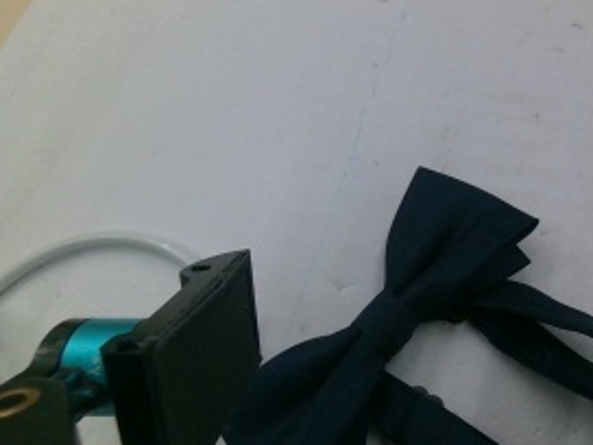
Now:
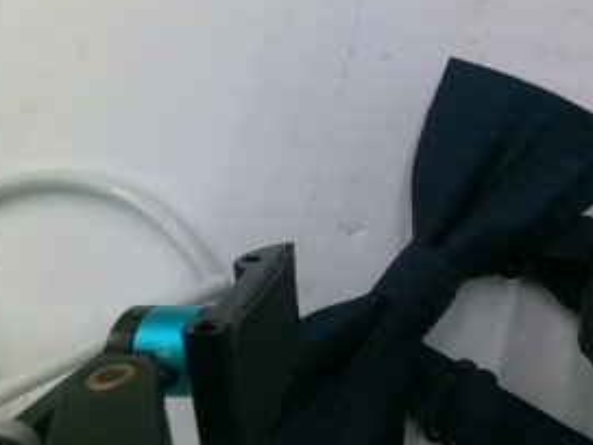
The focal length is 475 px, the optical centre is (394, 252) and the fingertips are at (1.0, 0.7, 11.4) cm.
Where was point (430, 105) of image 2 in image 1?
[403, 198]
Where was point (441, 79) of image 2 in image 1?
[411, 180]
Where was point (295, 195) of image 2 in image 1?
[301, 258]
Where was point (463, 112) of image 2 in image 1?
[424, 202]
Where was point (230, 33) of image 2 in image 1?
[266, 142]
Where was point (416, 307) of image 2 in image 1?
[382, 337]
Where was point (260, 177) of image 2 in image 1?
[276, 244]
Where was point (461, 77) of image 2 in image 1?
[425, 179]
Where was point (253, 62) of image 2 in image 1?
[280, 162]
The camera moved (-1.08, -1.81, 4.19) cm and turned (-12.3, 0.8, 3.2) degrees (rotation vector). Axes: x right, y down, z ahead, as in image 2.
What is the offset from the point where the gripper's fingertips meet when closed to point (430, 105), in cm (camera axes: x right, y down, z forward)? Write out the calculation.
In image 1: (403, 198)
Lens distortion: small
Without the rotation = (403, 198) rotated by (12.3, -0.8, -3.2) degrees = (390, 90)
Parallax in x = 390 - 430 = -40 px
Pixels from centre = 390 - 394 = -4 px
Depth = (focal length * move right - pixels from centre * move ahead) / parallax = (475 * (-1.08) - (-4) * 4.19) / (-40) = (-513 - (-16.76)) / (-40) = -496.24 / (-40) = 12.4 cm
Right of the camera = (x - centre x) * depth / focal length = (430 - 394) * 12.4 / 475 = 0.9 cm
Down from the camera = (y - centre y) * depth / focal length = (105 - 252) * 12.4 / 475 = -3.8 cm
From the fingertips = (right, down, depth) - fingertips = (0.9, -3.8, 12.4) - (1.0, 0.7, 11.4) = (-0.1, -4.5, 1.0) cm
Between the fingers? no
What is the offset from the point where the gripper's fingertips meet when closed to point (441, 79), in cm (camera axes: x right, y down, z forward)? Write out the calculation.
In image 1: (411, 180)
Lens distortion: small
Without the rotation = (411, 180) rotated by (12.3, -0.8, -3.2) degrees = (398, 70)
Parallax in x = 398 - 441 = -43 px
Pixels from centre = 398 - 394 = 4 px
Depth = (focal length * move right - pixels from centre * move ahead) / parallax = (475 * (-1.08) - 4 * 4.19) / (-43) = (-513 - 16.76) / (-43) = -529.76 / (-43) = 12.3 cm
Right of the camera = (x - centre x) * depth / focal length = (441 - 394) * 12.3 / 475 = 1.2 cm
Down from the camera = (y - centre y) * depth / focal length = (79 - 252) * 12.3 / 475 = -4.5 cm
From the fingertips = (right, down, depth) - fingertips = (1.2, -4.5, 12.3) - (1.0, 0.7, 11.4) = (0.2, -5.2, 0.9) cm
Between the fingers? no
